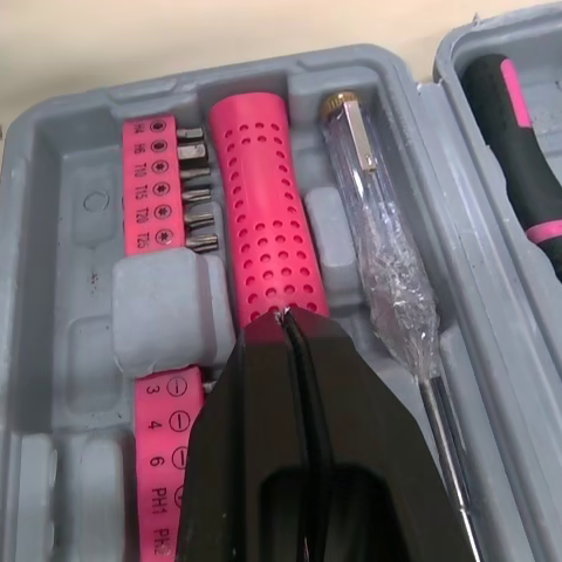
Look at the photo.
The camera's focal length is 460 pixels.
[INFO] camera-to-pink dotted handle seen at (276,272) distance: 4.3in
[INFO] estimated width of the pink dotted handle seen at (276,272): 0.8in
